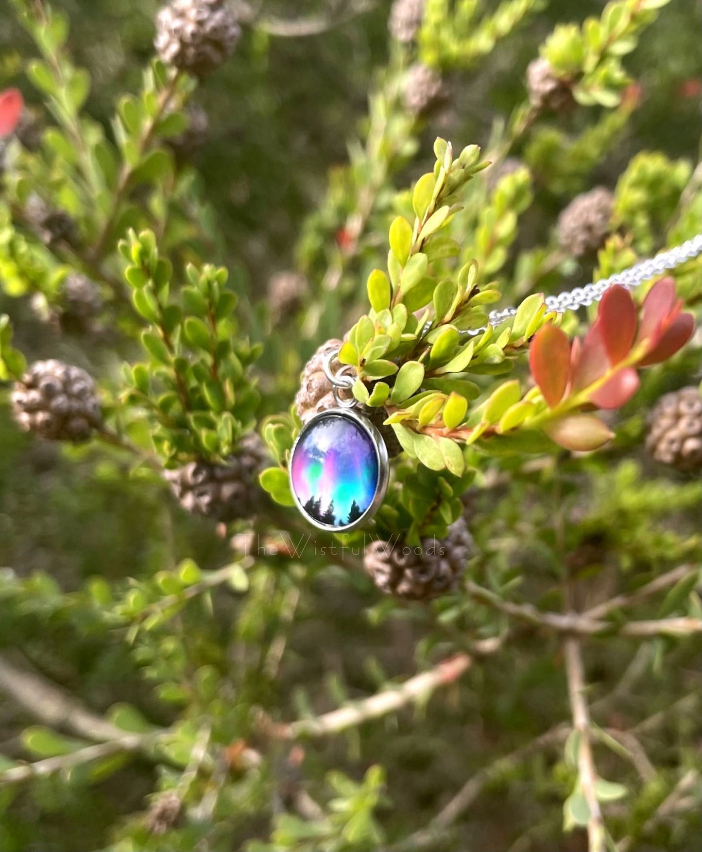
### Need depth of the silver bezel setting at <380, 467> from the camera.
The camera is 0.088 m from the silver bezel setting at <380, 467>.

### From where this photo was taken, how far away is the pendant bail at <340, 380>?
Looks like 0.090 m.

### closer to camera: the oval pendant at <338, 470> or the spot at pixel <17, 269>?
The oval pendant at <338, 470> is closer to the camera.

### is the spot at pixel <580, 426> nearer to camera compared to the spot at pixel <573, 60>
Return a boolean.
true

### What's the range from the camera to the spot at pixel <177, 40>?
Its depth is about 0.120 m.

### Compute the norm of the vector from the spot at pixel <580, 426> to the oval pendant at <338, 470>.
They're about 0.025 m apart.

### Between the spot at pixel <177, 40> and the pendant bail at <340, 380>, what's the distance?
0.059 m

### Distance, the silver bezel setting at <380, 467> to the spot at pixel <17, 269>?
I get 0.058 m.

